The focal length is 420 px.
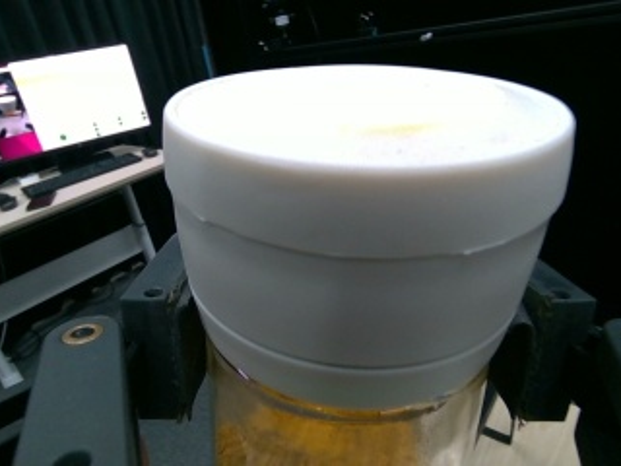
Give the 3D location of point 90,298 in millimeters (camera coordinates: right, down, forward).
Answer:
(-1089, 321, 2050)

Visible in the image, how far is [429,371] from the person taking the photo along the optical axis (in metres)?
0.062

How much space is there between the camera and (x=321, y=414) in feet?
0.215

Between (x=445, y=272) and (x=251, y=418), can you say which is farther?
(x=251, y=418)

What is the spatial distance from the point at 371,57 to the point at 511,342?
1.104 m

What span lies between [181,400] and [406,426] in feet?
0.132

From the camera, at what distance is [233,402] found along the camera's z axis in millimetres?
74

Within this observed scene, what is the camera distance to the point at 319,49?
116.4 cm

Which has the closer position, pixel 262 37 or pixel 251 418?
pixel 251 418

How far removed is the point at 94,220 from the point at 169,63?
0.931 meters

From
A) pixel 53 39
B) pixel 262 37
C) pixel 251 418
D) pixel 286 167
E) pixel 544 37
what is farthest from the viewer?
pixel 53 39

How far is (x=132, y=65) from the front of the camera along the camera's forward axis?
5.238 feet

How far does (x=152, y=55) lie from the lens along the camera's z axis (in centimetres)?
206.2

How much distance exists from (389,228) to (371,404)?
0.102 ft

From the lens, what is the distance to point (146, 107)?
1.662 m

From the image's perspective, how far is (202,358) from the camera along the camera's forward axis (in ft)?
0.279

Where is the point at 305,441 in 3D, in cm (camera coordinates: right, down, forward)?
(-0.1, 3.4, 6.9)

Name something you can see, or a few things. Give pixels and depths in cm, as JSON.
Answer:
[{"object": "jar", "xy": [365, 224], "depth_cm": 4.7}]
